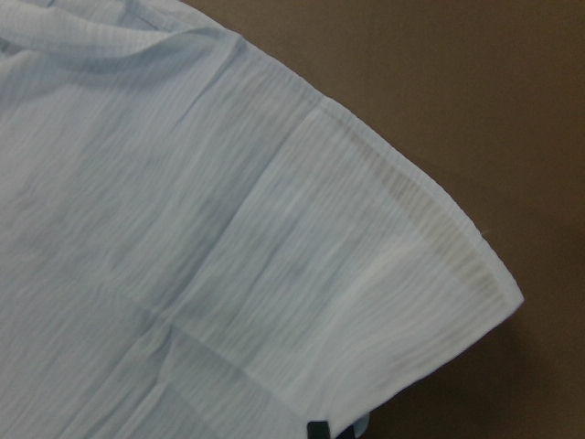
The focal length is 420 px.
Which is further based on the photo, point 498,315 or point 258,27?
point 258,27

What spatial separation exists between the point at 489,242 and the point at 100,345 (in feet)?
0.701

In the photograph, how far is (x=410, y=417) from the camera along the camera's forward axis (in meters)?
0.199

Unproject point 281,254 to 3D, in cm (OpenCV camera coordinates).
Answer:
(-0.6, 2.0, 22.7)

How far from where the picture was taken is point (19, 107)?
0.930 ft

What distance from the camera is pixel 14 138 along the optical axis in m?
0.277

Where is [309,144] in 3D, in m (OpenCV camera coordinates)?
(0.009, -0.042, 0.238)

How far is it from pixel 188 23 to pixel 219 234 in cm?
14.1

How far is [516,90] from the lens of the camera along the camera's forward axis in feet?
0.722

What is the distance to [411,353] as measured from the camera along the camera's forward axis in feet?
0.583

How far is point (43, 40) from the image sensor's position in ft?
0.963

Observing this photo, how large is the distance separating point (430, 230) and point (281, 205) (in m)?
0.079

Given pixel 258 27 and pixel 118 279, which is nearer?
pixel 118 279

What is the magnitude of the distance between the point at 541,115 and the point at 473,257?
0.087 metres

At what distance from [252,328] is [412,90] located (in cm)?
15.5

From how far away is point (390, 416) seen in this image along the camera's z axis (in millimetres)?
201

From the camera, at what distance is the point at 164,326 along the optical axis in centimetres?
22.9

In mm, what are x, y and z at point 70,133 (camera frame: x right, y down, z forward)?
(-142, -54, 269)

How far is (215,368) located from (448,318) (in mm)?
119

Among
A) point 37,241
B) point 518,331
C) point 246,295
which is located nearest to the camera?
point 518,331

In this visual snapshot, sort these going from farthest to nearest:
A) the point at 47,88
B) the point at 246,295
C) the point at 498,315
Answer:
the point at 47,88, the point at 246,295, the point at 498,315

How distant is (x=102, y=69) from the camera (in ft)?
0.903

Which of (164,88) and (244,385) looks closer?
(244,385)
